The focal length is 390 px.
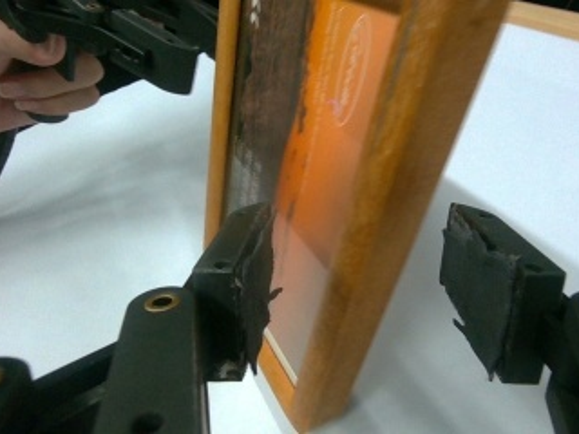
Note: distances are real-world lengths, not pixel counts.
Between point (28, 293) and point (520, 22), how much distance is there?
0.510 meters

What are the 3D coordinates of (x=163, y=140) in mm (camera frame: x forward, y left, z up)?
(375, 116, 72)

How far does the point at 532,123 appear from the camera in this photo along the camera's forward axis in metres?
0.266

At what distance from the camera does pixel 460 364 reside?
0.170 m

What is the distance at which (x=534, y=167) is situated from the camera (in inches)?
9.36

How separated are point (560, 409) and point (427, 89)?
67mm

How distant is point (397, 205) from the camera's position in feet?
0.334

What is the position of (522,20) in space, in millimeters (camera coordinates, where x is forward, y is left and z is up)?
(402, -250, 212)

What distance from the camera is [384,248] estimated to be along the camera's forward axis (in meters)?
0.110

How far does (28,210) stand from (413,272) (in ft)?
1.049

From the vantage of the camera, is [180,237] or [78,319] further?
[180,237]

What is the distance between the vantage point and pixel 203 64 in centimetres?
47.9

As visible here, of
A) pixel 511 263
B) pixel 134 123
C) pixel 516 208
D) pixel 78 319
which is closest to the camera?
pixel 511 263

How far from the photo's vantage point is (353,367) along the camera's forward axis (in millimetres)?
144

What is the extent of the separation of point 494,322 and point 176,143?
1.102 ft

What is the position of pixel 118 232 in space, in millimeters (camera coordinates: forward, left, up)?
(296, 124, -11)

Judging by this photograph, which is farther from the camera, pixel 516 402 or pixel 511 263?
pixel 516 402

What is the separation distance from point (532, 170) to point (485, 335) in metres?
0.201

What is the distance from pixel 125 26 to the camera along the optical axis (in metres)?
0.176

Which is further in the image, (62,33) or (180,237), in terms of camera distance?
(180,237)

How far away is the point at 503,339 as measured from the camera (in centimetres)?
7.2

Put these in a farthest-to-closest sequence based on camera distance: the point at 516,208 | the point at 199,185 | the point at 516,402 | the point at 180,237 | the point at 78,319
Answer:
the point at 199,185
the point at 180,237
the point at 78,319
the point at 516,208
the point at 516,402

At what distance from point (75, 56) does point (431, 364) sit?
0.232m
